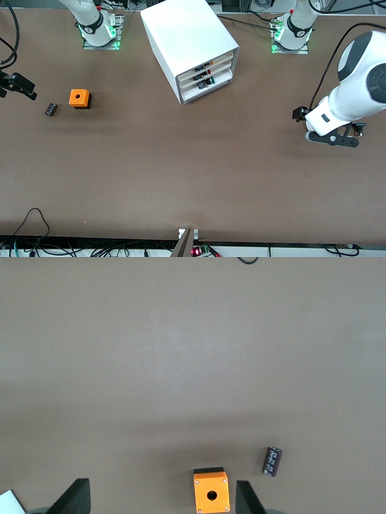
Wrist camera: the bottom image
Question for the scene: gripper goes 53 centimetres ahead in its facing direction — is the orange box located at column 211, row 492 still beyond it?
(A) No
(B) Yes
A
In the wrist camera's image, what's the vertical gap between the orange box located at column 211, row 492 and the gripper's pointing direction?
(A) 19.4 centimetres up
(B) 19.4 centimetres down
B
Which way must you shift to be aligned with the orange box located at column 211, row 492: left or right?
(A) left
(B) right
B
